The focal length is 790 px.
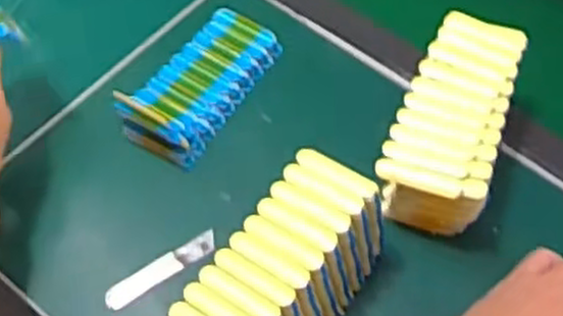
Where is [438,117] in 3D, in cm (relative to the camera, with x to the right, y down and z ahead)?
(11.8, -3.0, 59.8)

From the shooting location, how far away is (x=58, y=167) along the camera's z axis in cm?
66.0

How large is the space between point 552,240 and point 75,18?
0.48 m

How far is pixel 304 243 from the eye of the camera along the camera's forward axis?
527mm

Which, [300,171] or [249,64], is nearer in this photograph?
[300,171]

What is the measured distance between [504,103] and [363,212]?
0.15m

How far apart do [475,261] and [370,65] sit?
0.668 ft

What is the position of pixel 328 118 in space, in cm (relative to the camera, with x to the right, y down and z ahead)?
(4.2, -3.4, 69.8)

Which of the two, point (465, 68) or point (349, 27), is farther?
point (349, 27)

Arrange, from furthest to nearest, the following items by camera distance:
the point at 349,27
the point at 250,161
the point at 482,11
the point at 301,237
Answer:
1. the point at 482,11
2. the point at 349,27
3. the point at 250,161
4. the point at 301,237

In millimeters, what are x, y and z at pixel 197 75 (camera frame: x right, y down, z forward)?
(-74, -72, 702)

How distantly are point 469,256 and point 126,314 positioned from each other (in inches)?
10.73

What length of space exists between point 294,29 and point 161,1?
14.5 cm

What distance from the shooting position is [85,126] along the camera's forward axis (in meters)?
0.67

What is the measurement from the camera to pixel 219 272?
1.725 ft

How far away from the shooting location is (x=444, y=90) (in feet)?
2.00

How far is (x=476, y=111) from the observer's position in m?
0.60

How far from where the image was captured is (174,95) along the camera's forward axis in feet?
2.26

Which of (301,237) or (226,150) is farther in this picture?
(226,150)

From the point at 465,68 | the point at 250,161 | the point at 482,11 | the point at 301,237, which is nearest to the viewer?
the point at 301,237

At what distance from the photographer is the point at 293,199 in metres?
0.55

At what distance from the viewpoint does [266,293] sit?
50.9 centimetres
